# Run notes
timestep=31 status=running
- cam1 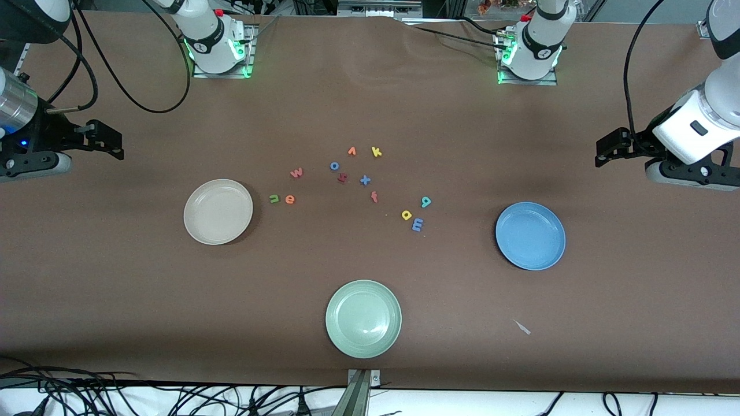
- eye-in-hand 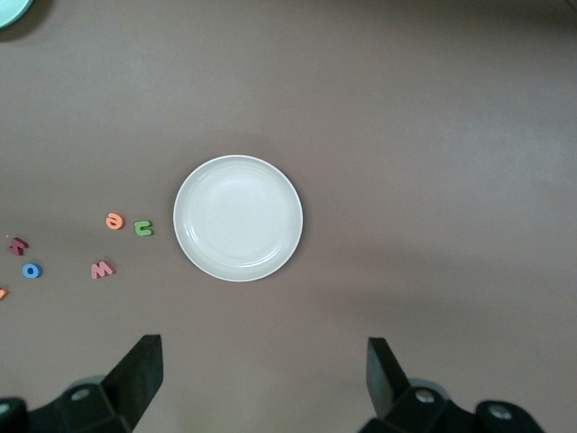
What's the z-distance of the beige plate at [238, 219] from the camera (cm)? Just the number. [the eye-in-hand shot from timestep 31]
55.5

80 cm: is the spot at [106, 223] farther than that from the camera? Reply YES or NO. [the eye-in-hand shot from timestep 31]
NO

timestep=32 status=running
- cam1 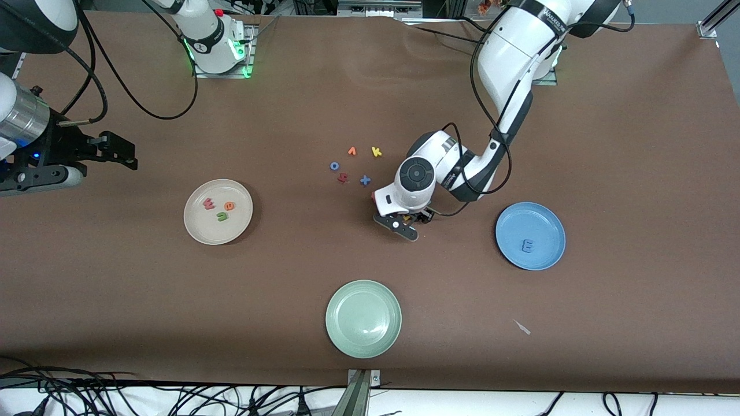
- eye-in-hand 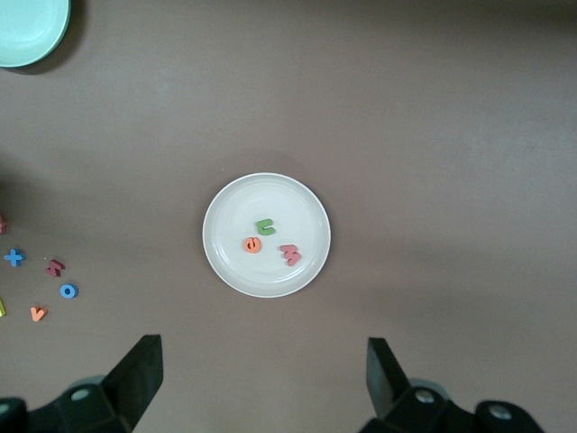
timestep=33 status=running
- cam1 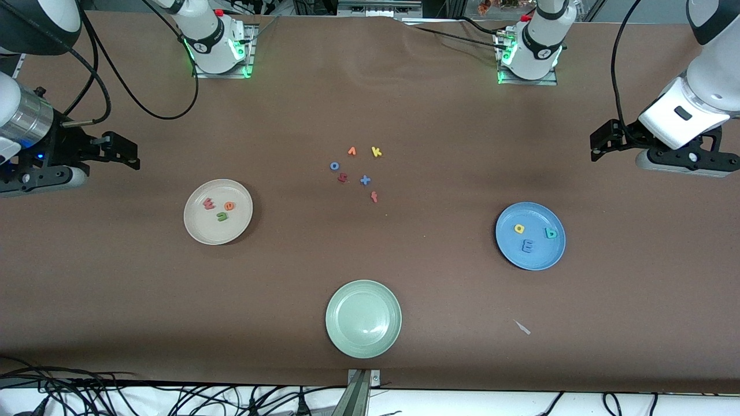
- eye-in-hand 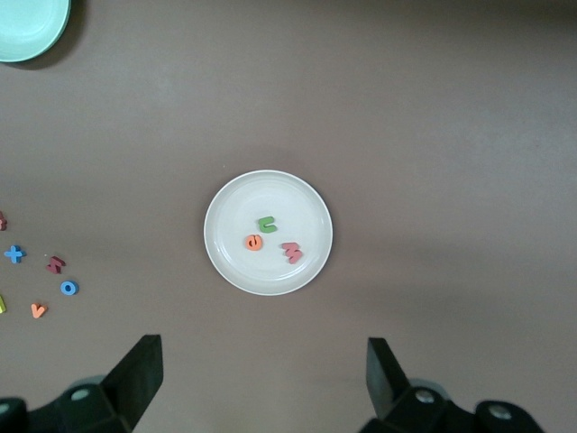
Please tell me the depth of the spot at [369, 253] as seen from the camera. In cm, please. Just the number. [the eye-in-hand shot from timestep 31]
57.2

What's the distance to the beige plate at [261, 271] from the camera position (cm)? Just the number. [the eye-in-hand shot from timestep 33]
56.7

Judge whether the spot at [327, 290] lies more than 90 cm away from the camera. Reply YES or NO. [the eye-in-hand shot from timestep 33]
NO

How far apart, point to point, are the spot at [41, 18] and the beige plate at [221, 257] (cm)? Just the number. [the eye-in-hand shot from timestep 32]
45.4

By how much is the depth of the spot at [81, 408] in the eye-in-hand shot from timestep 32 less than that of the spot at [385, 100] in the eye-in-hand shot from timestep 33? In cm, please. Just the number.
42.3

